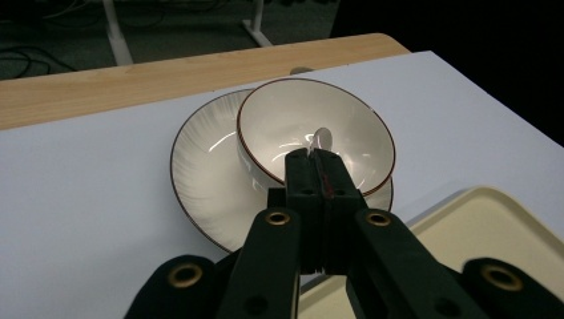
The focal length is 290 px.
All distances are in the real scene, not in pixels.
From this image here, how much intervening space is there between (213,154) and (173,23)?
1.788 m

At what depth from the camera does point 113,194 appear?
223 mm

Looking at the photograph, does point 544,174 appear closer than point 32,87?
No

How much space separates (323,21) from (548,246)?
6.941 feet

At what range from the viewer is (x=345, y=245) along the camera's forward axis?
0.081 m

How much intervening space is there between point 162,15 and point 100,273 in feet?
6.377

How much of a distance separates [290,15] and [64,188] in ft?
6.932

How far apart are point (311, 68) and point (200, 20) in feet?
5.494

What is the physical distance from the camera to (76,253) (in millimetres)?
192

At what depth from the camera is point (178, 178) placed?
0.212 metres

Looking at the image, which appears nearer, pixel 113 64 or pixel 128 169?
pixel 128 169

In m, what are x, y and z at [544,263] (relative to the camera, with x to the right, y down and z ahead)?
(0.233, 0.093, 0.252)

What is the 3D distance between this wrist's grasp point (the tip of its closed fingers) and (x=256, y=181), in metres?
0.086

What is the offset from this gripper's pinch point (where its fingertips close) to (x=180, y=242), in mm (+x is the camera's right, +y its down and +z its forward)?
(-84, 54, 97)

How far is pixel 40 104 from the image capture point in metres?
0.291

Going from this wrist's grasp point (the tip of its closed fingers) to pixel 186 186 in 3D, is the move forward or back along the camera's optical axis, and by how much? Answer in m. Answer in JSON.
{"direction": "forward", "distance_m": 0.104}

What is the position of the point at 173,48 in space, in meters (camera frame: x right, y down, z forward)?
(-0.588, -0.607, 1.573)

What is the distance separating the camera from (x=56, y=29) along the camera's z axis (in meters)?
1.514

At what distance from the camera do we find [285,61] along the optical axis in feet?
1.396

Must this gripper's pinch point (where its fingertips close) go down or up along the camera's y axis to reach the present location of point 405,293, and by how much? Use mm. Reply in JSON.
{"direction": "down", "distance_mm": 16}

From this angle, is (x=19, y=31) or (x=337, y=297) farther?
(x=19, y=31)

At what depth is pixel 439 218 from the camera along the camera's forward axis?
257 mm

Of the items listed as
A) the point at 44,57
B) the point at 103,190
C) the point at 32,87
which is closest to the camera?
the point at 103,190

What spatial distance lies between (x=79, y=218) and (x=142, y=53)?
59.96 inches

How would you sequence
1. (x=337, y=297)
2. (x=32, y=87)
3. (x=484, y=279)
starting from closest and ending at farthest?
1. (x=484, y=279)
2. (x=337, y=297)
3. (x=32, y=87)

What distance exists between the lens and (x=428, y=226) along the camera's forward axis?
25.0 cm

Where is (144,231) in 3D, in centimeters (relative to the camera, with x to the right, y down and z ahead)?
(-10.0, 5.3, 21.0)
